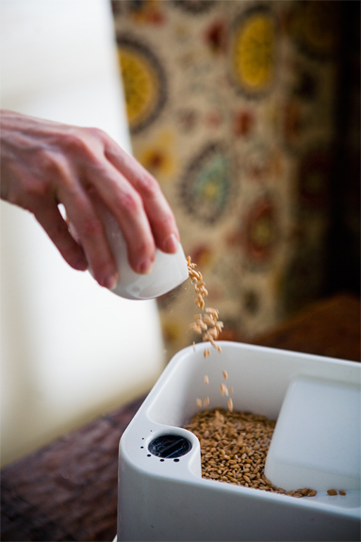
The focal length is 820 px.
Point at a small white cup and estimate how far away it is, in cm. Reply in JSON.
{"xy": [151, 281], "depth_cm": 51.1}
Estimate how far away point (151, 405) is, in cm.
59.1
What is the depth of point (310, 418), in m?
0.606
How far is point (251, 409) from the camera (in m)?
0.666
